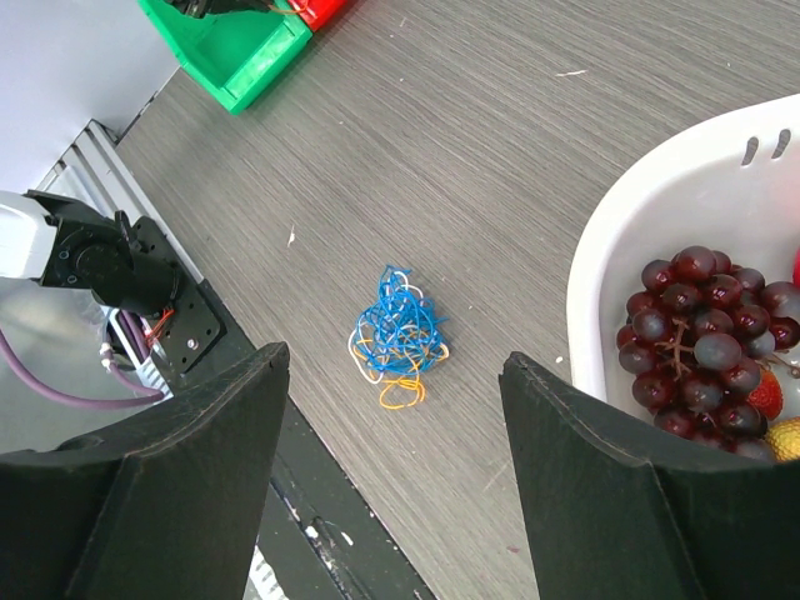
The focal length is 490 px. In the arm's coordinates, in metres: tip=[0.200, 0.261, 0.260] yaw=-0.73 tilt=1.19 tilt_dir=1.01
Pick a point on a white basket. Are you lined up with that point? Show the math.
White basket: at (715, 194)
Spot straight below the gripper: (527, 407)
Gap right in the picture ≈ 0.119 m
Gap up in the picture ≈ 0.095 m
Picture right, in the arm's axes = (cos(yaw), sin(yaw)) = (cos(-0.73), sin(-0.73)) = (0.745, -0.667)
Picture up, in the arm's axes = (-sin(yaw), cos(yaw)) = (0.667, 0.745)
Move = gap right × picture right + gap up × picture up = 0.119 × (0.745, -0.667) + 0.095 × (0.667, 0.745) = (0.152, -0.009) m
Goal = tip + move = (0.200, 0.261) + (0.152, -0.009) = (0.352, 0.252) m
Distance to move = √(0.152² + (-0.009)²) = 0.152 m
Lined up (within 0.02 m)? 0.152 ≥ 0.02, so no
